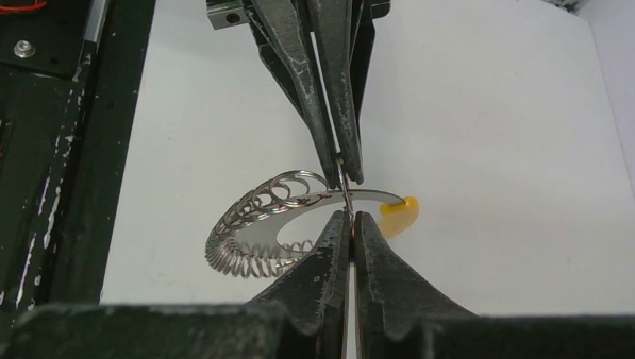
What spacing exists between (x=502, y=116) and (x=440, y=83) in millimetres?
104

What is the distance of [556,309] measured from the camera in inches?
20.69

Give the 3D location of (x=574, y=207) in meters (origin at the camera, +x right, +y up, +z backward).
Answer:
(0.355, -0.039, -0.600)

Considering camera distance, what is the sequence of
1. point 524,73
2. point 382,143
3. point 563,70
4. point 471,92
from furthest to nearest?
point 563,70
point 524,73
point 471,92
point 382,143

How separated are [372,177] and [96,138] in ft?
0.86

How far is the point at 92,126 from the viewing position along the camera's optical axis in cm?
40.0

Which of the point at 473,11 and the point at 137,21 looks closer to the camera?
the point at 137,21

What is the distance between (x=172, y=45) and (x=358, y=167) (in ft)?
1.14

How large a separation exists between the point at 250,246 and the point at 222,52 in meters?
0.31

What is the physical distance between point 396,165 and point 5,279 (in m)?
0.36

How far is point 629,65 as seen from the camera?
69.9 centimetres

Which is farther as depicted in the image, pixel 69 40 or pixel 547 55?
pixel 547 55

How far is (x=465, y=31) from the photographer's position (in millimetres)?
630

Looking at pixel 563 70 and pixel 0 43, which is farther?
pixel 563 70

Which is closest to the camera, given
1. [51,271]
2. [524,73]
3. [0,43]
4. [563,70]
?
[51,271]

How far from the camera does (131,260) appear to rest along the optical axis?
14.58 inches

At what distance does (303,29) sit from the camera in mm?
147

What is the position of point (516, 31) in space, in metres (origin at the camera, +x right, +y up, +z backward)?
(0.310, 0.231, -0.681)

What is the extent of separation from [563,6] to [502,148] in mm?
429

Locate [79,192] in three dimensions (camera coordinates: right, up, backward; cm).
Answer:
(-18.7, -1.0, -37.8)

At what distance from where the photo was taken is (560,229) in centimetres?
57.4

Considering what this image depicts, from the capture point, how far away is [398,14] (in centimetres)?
58.7

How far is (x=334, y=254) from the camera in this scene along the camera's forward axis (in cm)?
10.7
